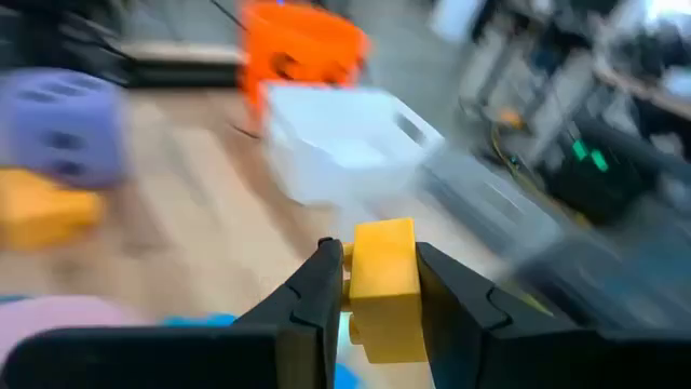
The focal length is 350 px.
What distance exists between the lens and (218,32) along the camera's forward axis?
10.034ft

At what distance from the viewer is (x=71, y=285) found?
9.82 inches

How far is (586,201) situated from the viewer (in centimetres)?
250.9

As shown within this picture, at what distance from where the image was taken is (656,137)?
2499mm

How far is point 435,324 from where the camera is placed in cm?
8.3

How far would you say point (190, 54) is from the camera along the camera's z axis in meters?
0.596

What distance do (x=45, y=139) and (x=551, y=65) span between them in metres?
3.612

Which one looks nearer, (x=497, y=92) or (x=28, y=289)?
(x=28, y=289)

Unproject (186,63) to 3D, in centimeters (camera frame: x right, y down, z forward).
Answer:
(-25.3, -21.1, 55.7)

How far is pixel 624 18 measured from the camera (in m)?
2.685

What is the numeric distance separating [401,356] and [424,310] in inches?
0.90

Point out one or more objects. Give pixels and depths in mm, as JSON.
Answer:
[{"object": "yellow brick", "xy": [384, 283], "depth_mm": 93}]

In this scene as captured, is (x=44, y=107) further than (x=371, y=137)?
No

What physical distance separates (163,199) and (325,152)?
0.537 ft

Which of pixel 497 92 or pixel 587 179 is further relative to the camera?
pixel 497 92

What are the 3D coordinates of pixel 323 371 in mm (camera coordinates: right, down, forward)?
(-4, 34, 68)

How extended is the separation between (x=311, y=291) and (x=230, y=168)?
36.3 centimetres

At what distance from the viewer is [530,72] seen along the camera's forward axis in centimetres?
324.2
